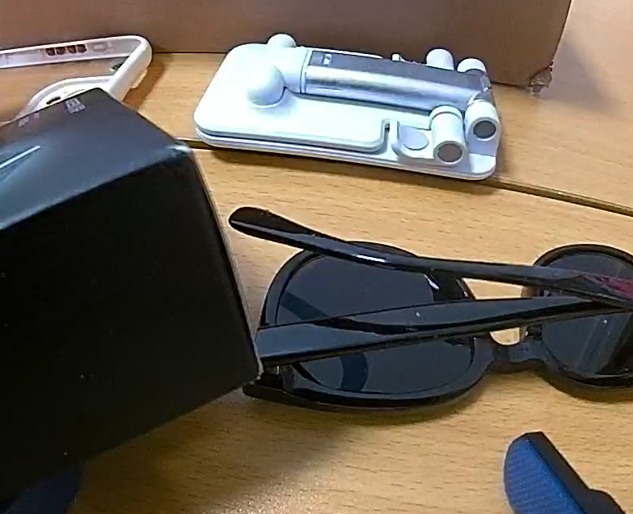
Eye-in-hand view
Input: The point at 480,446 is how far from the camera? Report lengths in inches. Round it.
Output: ~5 in
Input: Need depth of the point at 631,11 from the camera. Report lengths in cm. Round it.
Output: ~35 cm
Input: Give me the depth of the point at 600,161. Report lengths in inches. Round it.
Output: ~8 in
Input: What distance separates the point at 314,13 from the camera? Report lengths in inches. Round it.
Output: ~8 in
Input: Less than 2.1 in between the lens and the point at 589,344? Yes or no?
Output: No
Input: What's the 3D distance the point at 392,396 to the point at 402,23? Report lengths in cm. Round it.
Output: ~16 cm
